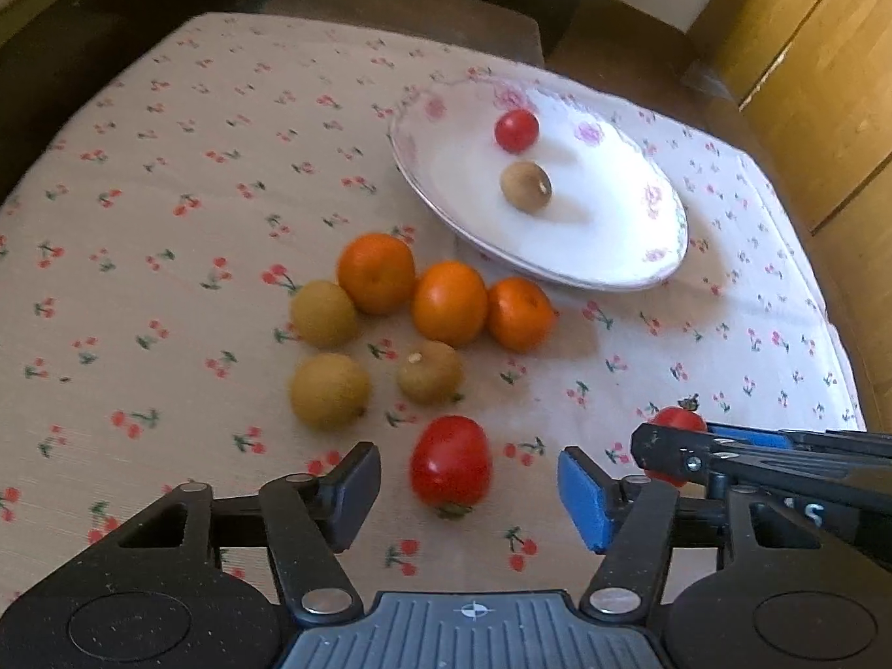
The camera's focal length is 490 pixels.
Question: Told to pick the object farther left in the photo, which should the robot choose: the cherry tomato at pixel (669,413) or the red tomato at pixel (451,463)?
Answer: the red tomato

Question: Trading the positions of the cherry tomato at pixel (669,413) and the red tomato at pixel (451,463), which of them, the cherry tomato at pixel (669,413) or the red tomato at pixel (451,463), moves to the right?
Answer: the red tomato

